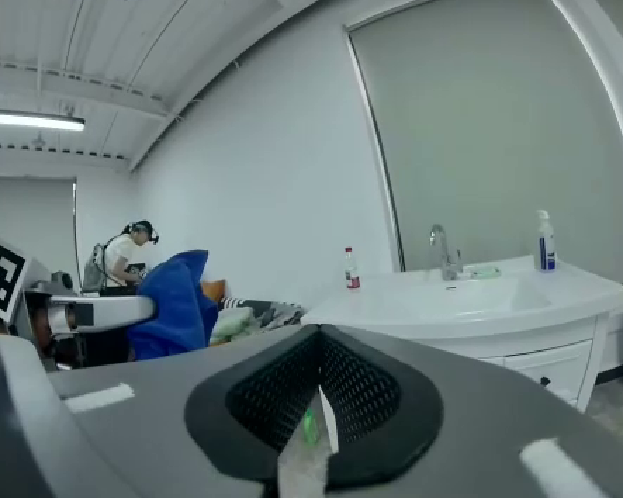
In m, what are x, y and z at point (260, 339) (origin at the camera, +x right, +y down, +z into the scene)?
(-0.024, 0.043, 0.097)

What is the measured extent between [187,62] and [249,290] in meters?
2.210

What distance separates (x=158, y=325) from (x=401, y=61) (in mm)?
1611

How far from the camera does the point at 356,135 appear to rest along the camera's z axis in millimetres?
1035

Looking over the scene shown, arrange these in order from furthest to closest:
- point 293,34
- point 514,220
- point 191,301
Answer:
point 293,34 > point 514,220 > point 191,301

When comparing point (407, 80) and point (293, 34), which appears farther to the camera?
point (293, 34)

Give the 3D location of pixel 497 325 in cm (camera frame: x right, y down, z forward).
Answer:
(46.0, 20.9, 42.3)

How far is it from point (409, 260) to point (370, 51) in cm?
140.6

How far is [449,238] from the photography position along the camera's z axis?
1029 mm

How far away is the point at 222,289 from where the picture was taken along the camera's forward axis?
180.0 centimetres

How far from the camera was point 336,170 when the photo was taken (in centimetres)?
112.9

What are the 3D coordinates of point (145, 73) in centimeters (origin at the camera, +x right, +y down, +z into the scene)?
(-170.3, -167.0, 137.6)

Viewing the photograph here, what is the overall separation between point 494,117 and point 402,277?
0.996 meters

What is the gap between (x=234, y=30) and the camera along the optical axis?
3.842 feet

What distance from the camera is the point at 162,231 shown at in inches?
98.12

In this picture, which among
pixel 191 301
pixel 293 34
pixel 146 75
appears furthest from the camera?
pixel 146 75

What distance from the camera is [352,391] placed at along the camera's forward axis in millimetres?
79

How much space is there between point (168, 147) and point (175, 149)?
0.855 ft

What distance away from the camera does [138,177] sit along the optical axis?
2995 mm

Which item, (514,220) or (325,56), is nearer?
(514,220)

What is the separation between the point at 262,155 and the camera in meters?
1.403

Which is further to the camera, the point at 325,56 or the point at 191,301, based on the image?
the point at 325,56

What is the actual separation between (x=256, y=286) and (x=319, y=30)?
6.343 ft
